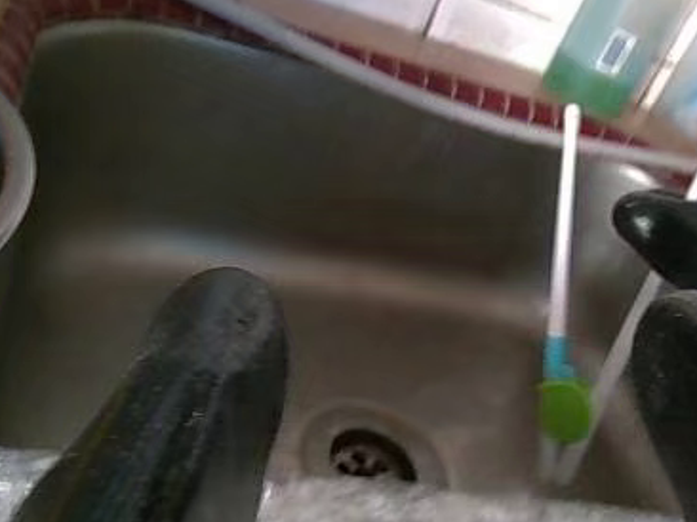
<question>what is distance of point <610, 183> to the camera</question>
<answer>Somewhere near 50.7 centimeters.</answer>
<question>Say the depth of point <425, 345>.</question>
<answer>Its depth is about 51.5 centimeters.</answer>
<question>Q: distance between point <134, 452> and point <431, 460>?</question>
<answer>Roughly 40.2 centimeters.</answer>
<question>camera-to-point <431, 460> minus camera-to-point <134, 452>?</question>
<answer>It's 38.3 centimeters deeper.</answer>
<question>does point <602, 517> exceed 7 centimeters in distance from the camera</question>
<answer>Yes.</answer>
